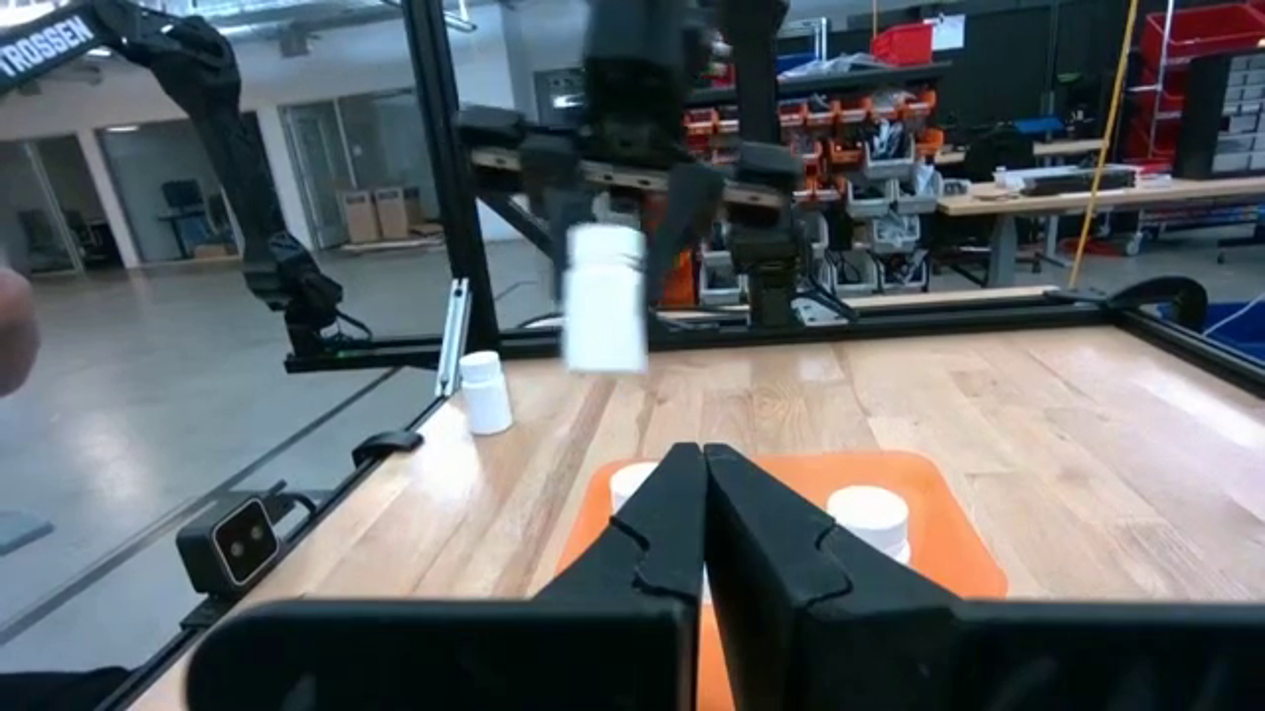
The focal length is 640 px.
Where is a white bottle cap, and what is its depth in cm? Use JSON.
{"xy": [866, 510], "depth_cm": 30.1}
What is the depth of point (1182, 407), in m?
0.499
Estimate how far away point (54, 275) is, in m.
4.703
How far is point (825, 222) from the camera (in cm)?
236.8
